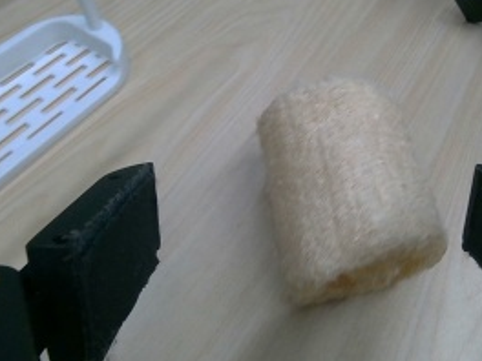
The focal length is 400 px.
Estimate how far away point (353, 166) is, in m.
0.136
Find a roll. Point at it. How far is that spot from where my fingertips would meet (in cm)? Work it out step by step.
Where the fingertips would meet: pixel (311, 186), depth ≈ 11.4 cm
Roll: pixel (345, 188), depth ≈ 13.1 cm
Ahead = object depth − fingertip depth = 13.1 − 11.4 = 1.7 cm
Right of the fingertips ≈ 1.3 cm
Down from the fingertips ≈ 0.2 cm
Straight-line distance = √(ahead² + right² + down²) = √(1.7² + 1.3² + 0.2²) = 2.1 cm
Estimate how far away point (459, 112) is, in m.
0.230
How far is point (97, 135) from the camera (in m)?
0.210
